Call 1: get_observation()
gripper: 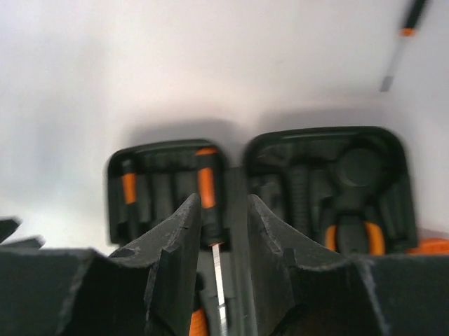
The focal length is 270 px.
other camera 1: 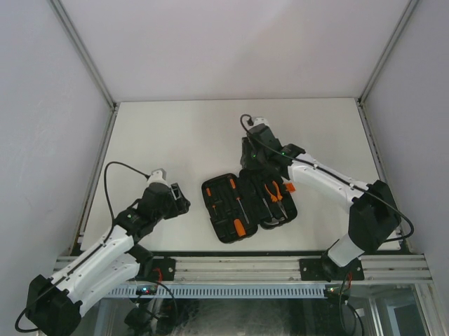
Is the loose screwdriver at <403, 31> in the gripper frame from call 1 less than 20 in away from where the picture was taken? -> yes
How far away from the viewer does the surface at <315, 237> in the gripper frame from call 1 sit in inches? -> Estimated at 10.1 in.
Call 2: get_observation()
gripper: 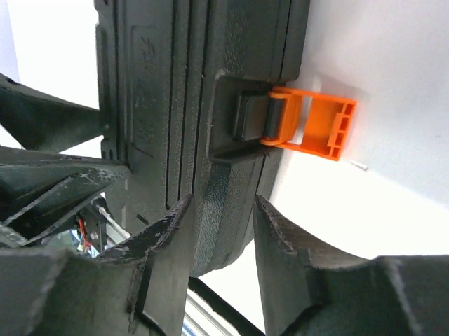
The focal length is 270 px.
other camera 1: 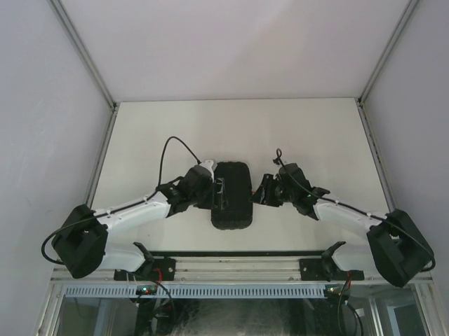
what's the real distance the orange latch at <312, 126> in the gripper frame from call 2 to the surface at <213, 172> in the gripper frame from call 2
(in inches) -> Estimated: 2.7 in.
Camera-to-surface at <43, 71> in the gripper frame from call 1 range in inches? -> Roughly 13.6 in.
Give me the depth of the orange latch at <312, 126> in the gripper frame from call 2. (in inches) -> The camera is 6.7 in from the orange latch at <312, 126> in the gripper frame from call 2.
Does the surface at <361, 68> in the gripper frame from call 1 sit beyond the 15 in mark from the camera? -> no
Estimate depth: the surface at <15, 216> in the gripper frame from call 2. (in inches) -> 6.9 in or so.
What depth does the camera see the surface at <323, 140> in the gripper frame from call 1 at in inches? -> That's 9.7 in.
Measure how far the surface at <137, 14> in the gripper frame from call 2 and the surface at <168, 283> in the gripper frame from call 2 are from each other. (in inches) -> Somewhere around 6.3 in.
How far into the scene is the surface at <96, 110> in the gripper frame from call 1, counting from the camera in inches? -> Roughly 13.0 in from the viewpoint.
